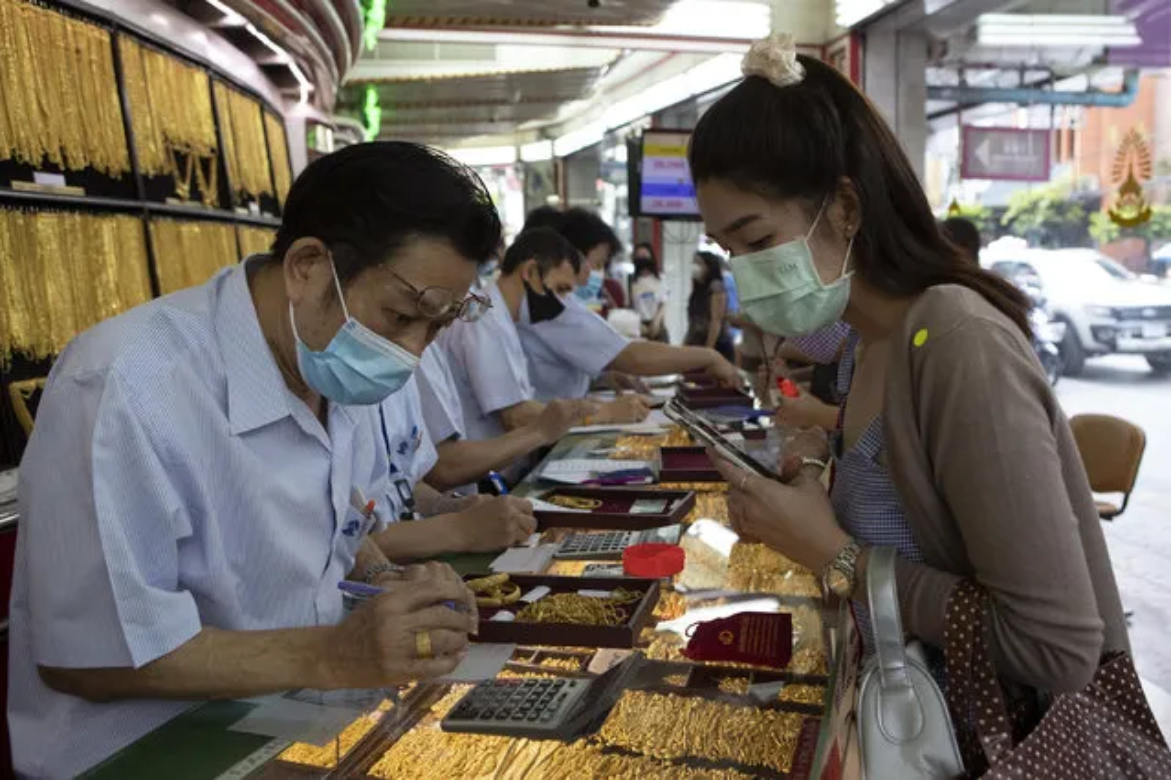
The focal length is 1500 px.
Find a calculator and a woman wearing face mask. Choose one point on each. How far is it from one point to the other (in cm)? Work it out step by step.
Calculator: at (517, 707), depth ≈ 139.7 cm
Woman wearing face mask: at (909, 389), depth ≈ 129.2 cm
Gap across the image ≈ 45.5 cm
Depth gap = 139.7 − 129.2 = 10.5 cm
Distance = √(gap across the image² + depth gap²) = √(45.5² + 10.5²) = 46.7 cm
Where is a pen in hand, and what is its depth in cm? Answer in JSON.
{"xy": [378, 590], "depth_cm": 148.7}
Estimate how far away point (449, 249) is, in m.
1.455
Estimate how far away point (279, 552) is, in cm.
144.4
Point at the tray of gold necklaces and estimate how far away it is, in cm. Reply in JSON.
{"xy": [563, 610], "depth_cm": 161.4}
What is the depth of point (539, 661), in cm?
150.9
